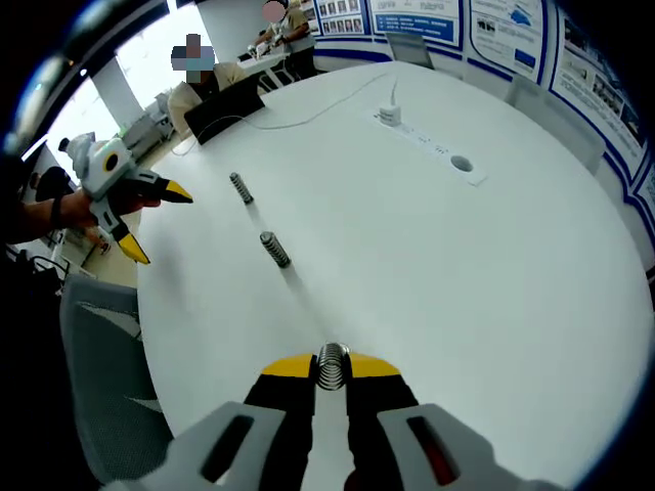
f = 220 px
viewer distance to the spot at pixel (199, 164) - 41.8 cm
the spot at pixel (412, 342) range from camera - 18.6 cm
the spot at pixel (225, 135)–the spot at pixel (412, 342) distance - 61.4 cm
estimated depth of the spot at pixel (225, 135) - 46.7 cm
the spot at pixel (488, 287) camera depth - 19.5 cm
